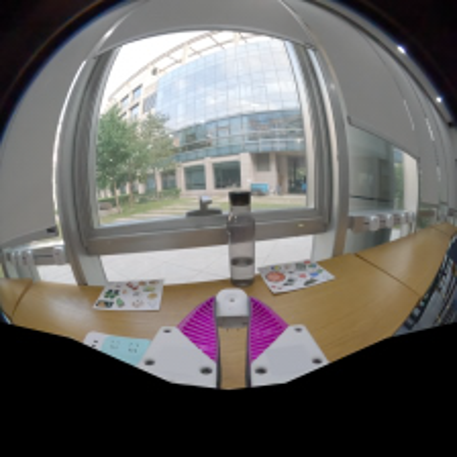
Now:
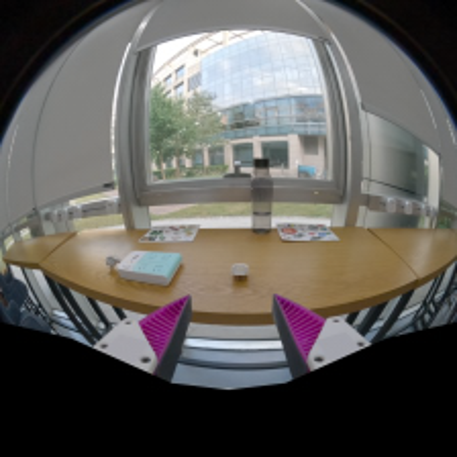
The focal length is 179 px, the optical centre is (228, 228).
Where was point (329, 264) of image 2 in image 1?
[337, 315]
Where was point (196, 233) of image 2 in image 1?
[161, 294]
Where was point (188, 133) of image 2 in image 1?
[141, 157]
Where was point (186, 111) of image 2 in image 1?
[140, 133]
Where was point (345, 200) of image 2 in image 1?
[331, 228]
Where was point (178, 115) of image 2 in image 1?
[132, 138]
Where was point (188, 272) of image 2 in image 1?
hidden
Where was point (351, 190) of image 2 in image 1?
[339, 216]
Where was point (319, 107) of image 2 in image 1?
[297, 122]
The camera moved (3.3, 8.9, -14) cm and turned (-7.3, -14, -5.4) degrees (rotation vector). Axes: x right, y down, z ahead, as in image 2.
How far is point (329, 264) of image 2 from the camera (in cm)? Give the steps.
Match in image 1: (337, 315)
Lens distortion: too large to triangulate
Depth ~ 40.6 cm
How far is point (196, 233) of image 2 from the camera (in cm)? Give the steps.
Match in image 1: (161, 294)
Lens distortion: too large to triangulate
Depth ~ 63.7 cm
